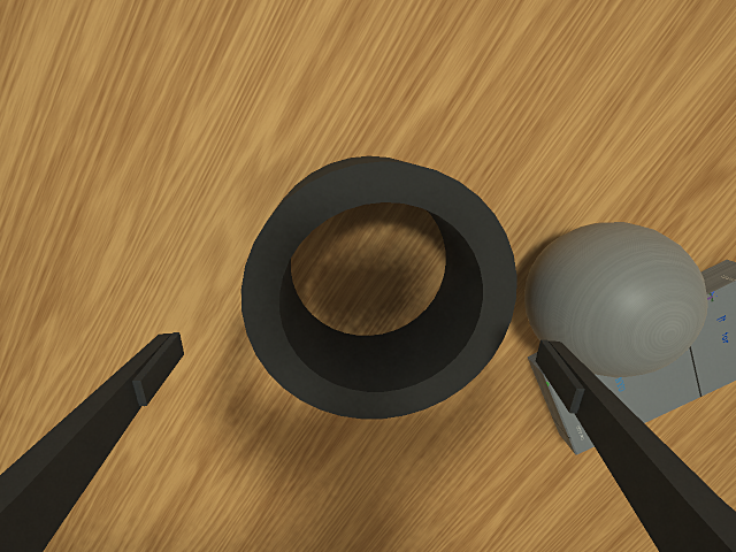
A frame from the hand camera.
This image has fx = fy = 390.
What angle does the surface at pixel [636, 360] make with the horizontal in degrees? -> 24 degrees
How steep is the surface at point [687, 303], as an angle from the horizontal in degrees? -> 23 degrees
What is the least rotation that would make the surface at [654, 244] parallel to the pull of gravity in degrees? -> 28 degrees
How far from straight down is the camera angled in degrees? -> 20 degrees
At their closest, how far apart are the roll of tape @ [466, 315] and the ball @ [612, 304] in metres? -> 0.017 m
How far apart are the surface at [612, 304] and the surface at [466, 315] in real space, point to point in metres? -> 0.052 m
